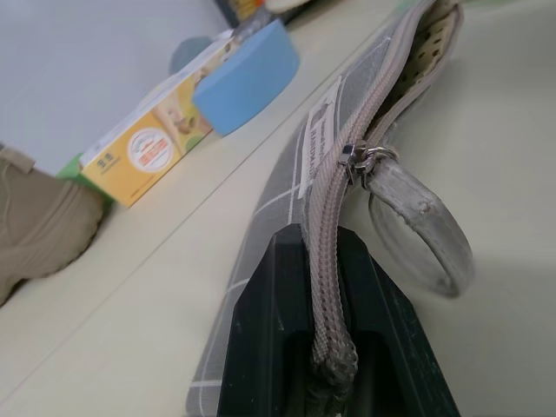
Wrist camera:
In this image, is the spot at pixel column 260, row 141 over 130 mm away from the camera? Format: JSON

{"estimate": true}

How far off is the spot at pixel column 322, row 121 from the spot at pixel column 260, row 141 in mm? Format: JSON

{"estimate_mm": 170}

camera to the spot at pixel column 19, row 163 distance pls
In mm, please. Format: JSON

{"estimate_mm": 320}

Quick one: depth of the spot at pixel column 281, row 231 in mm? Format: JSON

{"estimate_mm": 78}

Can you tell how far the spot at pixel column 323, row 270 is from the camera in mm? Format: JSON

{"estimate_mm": 67}

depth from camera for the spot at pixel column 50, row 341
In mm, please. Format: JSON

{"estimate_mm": 263}

